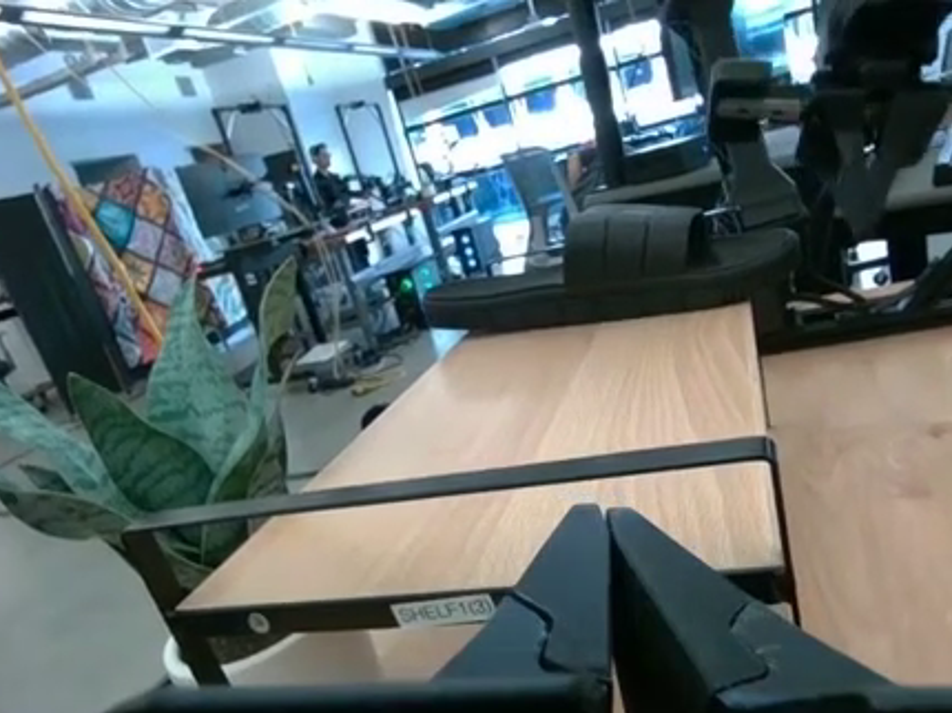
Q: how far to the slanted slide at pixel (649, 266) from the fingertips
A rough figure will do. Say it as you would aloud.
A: thirty-three centimetres
